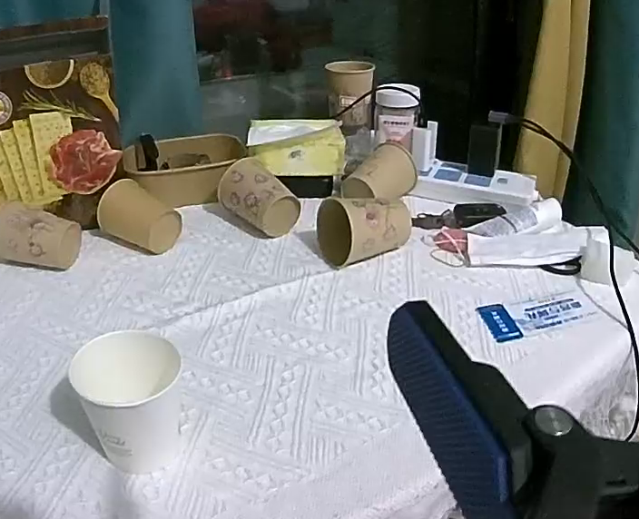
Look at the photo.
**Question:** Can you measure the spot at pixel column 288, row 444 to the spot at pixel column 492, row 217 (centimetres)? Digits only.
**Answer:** 39.2

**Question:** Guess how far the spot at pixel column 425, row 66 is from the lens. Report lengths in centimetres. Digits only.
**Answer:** 131.5

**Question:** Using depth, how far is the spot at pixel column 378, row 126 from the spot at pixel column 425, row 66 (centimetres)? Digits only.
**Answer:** 63.8

